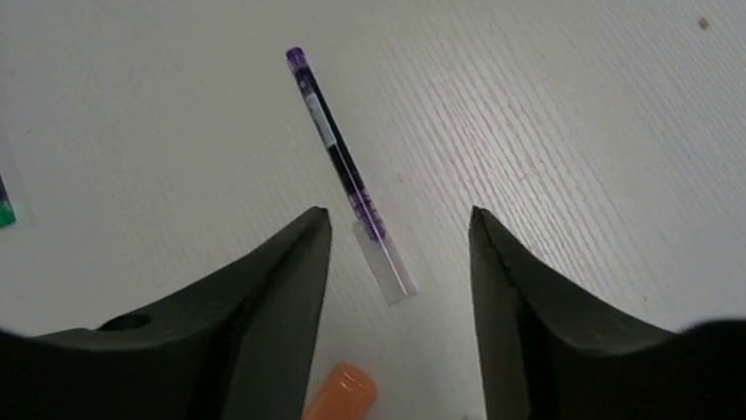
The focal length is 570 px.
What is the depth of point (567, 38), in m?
0.301
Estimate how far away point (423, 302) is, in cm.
27.4
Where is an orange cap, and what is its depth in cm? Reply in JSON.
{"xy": [331, 419], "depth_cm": 25.2}
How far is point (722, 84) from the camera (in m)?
0.292
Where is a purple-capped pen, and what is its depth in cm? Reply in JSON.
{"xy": [396, 282], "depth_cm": 27.6}
